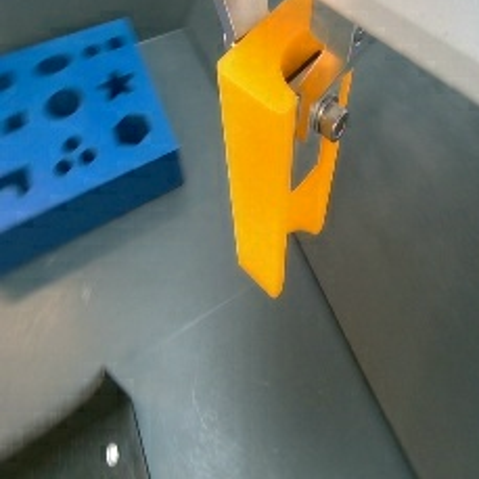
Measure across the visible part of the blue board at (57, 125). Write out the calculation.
Actual span ≈ 23.2 cm
Edge pixels: (28, 48), (95, 224)
Span in pixels = √((95 − 28)² + (224 − 48)²) = 188 px
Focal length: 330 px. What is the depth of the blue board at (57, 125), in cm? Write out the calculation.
Depth = focal length × actual span / span in pixels = 330 × 23.2 / 188 = 40.7 cm
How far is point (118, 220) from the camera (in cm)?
39.2
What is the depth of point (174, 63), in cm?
52.7
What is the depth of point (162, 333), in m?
0.335
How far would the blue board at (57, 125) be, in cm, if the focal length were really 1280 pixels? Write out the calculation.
Depth = focal length × actual span / span in pixels = 1280 × 23.2 / 188 = 158.0 cm
